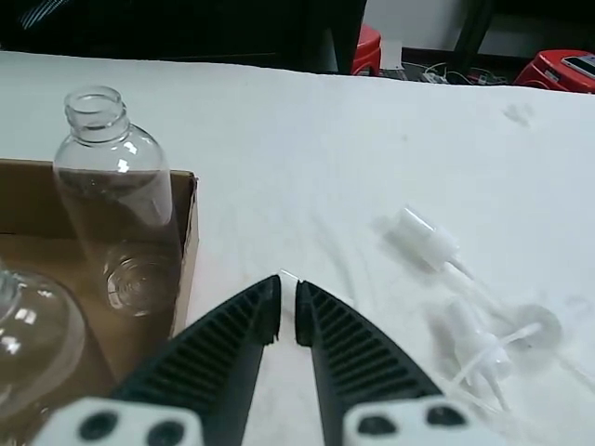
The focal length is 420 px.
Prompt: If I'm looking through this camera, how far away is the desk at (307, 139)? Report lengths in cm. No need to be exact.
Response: 33 centimeters.

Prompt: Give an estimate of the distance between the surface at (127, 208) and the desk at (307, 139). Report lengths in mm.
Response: 193 millimeters.

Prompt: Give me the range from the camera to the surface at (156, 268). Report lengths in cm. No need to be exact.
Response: 20 centimeters.

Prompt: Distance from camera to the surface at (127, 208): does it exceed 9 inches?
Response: No.

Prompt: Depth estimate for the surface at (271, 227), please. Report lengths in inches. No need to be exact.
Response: 10 inches.

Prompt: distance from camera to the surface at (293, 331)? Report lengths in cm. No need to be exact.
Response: 21 centimeters.

